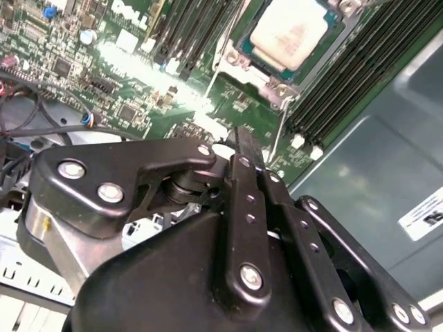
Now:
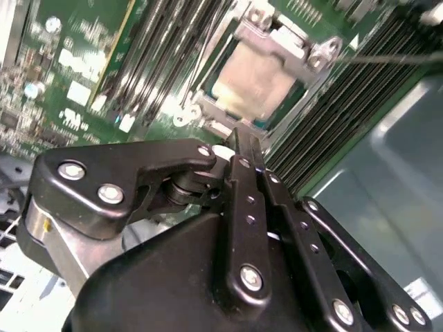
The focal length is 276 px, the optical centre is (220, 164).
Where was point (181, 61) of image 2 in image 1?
[223, 8]
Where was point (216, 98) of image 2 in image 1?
[253, 46]
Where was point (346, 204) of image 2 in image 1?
[371, 143]
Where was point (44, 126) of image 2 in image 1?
[93, 74]
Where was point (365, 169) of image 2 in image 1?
[390, 111]
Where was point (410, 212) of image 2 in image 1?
[435, 137]
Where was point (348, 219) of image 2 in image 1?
[374, 155]
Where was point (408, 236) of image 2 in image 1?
[433, 156]
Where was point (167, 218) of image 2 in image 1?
hidden
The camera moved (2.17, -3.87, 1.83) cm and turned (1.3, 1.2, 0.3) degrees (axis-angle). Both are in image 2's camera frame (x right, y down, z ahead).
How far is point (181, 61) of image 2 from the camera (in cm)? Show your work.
In image 1: (223, 8)
Lens distortion: small
Corrected for the turn = (223, 8) rotated by (-1.3, -1.2, -0.3) degrees = (216, 16)
Shift in y = 16 − 61 = -45 px
Pixels from centre = 16 − 164 = -148 px
Depth = (focal length × move down − pixels from centre × move ahead) / shift = (276 × (-3.87) − (-148) × 1.83) / (-45) = (-1068.12 − (-270.84)) / (-45) = -797.28 / (-45) = 17.7 cm
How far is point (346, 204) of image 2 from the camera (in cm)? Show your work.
In image 1: (371, 143)
Lens distortion: small
Corrected for the turn = (371, 143) rotated by (-1.3, -1.2, -0.3) degrees = (363, 149)
Shift in y = 149 − 204 = -55 px
Pixels from centre = 149 − 164 = -15 px
Depth = (focal length × move down − pixels from centre × move ahead) / shift = (276 × (-3.87) − (-15) × 1.83) / (-55) = (-1068.12 − (-27.45)) / (-55) = -1040.67 / (-55) = 18.9 cm
